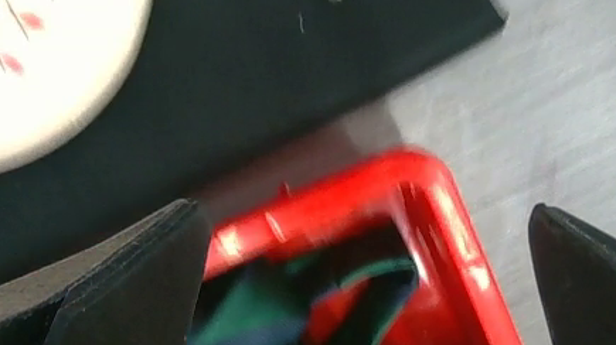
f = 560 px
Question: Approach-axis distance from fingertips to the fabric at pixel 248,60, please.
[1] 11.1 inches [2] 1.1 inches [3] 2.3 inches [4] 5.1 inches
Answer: 4

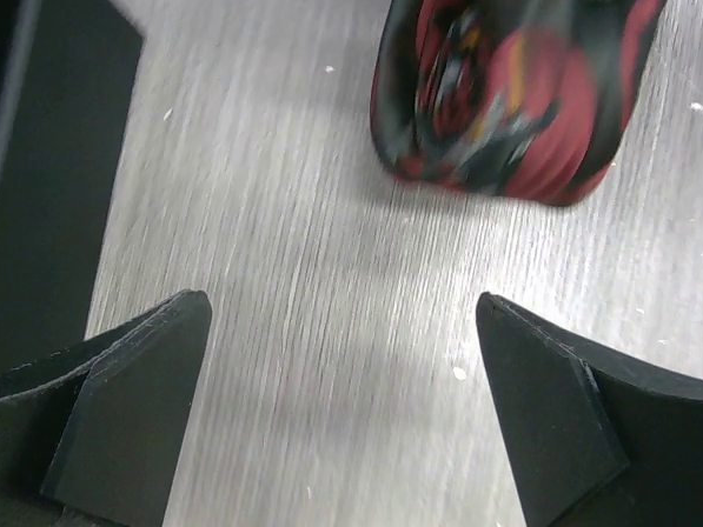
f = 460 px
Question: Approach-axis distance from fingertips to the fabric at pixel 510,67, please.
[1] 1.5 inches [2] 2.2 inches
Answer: 1

